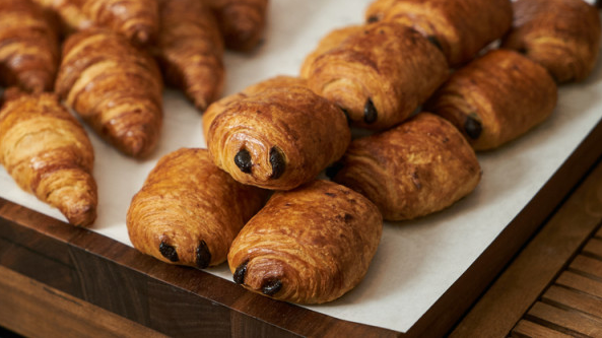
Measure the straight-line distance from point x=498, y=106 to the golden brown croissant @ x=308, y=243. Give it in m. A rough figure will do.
approx 0.18 m
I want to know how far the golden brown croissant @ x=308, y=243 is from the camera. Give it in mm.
634 mm from the camera.
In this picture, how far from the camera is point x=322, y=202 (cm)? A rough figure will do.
I'd say 66 cm.
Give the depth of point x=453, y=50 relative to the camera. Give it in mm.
Looks like 777 mm.
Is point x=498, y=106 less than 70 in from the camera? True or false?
true
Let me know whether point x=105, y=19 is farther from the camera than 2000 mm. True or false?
false
